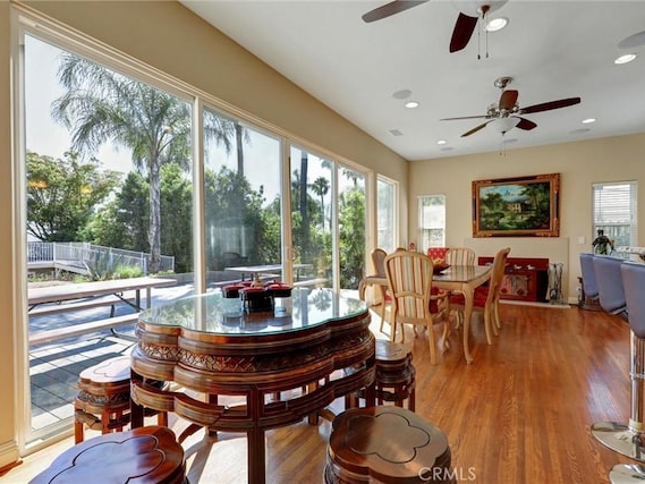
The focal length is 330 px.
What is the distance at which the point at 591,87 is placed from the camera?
3962mm

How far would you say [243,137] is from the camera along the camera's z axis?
330 centimetres

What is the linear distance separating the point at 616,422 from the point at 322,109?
4.21 metres

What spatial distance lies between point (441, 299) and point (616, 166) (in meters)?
4.77

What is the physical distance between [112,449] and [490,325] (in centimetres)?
403

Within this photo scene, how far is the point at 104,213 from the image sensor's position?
2238 millimetres

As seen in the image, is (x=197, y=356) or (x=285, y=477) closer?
(x=197, y=356)

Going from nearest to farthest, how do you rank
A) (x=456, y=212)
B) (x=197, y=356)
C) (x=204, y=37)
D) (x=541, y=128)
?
(x=197, y=356) → (x=204, y=37) → (x=541, y=128) → (x=456, y=212)

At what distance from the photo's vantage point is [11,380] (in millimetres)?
1717

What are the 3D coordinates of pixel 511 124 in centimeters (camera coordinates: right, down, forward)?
(216, -135, 380)

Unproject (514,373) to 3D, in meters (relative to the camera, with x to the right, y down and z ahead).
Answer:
(1.68, 1.16, 2.93)

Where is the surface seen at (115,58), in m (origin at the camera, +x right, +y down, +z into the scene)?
(-1.38, -1.22, 2.20)

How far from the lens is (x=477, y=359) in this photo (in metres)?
3.26

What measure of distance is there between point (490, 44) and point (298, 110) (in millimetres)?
2066

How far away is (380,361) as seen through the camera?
1.74 m

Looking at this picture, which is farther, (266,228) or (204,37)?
(266,228)

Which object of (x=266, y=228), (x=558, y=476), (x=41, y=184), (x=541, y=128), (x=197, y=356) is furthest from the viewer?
(x=541, y=128)

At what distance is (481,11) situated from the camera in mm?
1948

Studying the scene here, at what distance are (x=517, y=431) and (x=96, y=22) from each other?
142 inches

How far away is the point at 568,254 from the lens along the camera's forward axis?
6188 millimetres

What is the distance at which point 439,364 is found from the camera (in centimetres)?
316

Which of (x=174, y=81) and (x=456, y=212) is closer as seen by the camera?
(x=174, y=81)

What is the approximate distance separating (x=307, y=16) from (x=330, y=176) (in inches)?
96.3
